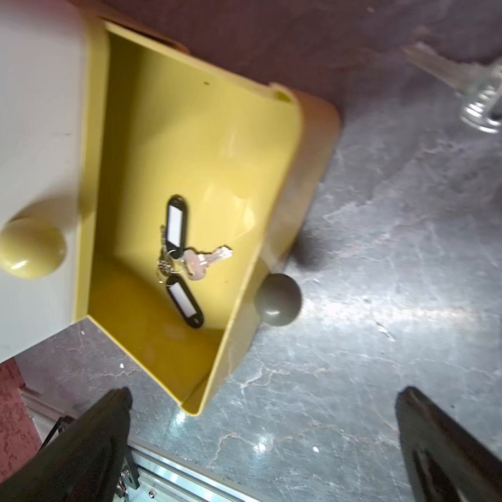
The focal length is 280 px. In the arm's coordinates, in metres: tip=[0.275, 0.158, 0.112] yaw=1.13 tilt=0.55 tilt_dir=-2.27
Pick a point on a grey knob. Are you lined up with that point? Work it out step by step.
Grey knob: at (276, 299)
Where the gripper would land: (343, 283)
Error right in the picture ≈ -0.025 m
Error up in the picture ≈ 0.004 m
Picture right, in the arm's axes = (cos(yaw), sin(yaw)) = (cos(1.13), sin(1.13)) = (0.427, 0.904)
Picture up, in the arm's axes = (-sin(yaw), cos(yaw)) = (-0.904, 0.427)
Move = error right × picture right + error up × picture up = -0.025 × (0.427, 0.904) + 0.004 × (-0.904, 0.427) = (-0.014, -0.021) m
Goal = tip + move = (0.275, 0.158) + (-0.014, -0.021) = (0.261, 0.137) m
Length of the move = √((-0.014)² + (-0.021)²) = 0.025 m
Lined up (within 0.02 m)? 0.025 ≥ 0.02, so no
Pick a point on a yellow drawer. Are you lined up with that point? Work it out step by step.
Yellow drawer: at (191, 144)
Where the gripper would land: (343, 283)
Error right in the picture ≈ -0.113 m
Error up in the picture ≈ 0.077 m
Picture right, in the arm's axes = (cos(yaw), sin(yaw)) = (cos(1.13), sin(1.13)) = (0.427, 0.904)
Picture up, in the arm's axes = (-sin(yaw), cos(yaw)) = (-0.904, 0.427)
Move = error right × picture right + error up × picture up = -0.113 × (0.427, 0.904) + 0.077 × (-0.904, 0.427) = (-0.118, -0.069) m
Goal = tip + move = (0.275, 0.158) + (-0.118, -0.069) = (0.157, 0.089) m
Length of the move = √((-0.118)² + (-0.069)²) = 0.137 m
Lined up (within 0.02 m)? 0.137 ≥ 0.02, so no
